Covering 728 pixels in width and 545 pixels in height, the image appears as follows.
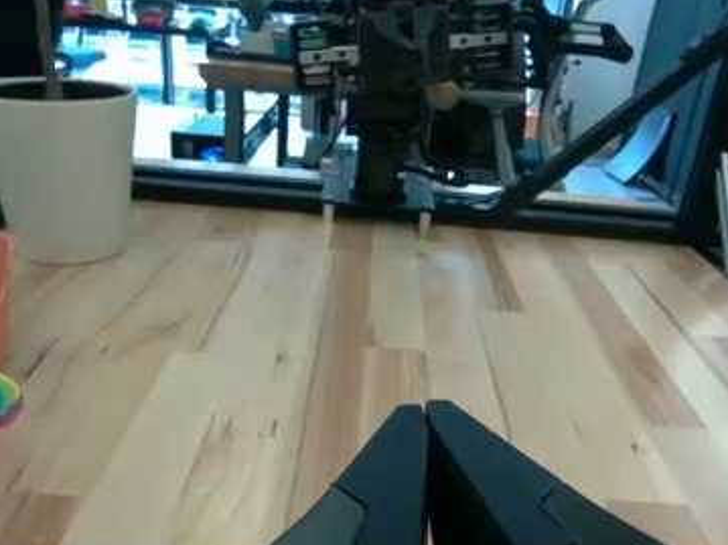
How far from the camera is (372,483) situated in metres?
0.07

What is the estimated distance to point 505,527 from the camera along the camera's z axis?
0.06m

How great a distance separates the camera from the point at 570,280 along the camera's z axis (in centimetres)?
65.5

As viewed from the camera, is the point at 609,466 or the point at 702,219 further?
the point at 702,219

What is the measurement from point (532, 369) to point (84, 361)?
0.32m

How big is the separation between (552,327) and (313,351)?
207mm

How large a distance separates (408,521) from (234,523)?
0.27 metres

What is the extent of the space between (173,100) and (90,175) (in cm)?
351.1

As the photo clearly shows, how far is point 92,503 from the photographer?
0.31m

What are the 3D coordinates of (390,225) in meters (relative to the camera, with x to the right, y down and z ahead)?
(0.030, -0.053, 0.774)

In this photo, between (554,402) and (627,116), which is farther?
(627,116)

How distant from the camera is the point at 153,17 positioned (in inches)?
144.79

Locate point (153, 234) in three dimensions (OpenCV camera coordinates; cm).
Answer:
(-22.0, -3.9, 68.7)

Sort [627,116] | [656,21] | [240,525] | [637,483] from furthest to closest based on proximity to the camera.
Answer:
[656,21]
[627,116]
[637,483]
[240,525]

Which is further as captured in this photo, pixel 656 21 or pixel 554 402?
pixel 656 21

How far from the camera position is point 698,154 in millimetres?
737

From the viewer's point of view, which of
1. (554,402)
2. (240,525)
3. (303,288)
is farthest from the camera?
(303,288)

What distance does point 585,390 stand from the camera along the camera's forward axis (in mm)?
463

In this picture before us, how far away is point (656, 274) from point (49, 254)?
1.970 ft

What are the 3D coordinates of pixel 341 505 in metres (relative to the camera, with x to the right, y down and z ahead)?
(-0.002, 0.025, 0.068)

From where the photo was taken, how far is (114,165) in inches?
22.94

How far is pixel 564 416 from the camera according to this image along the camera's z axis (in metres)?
0.43

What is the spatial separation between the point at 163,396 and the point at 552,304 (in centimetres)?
35.5
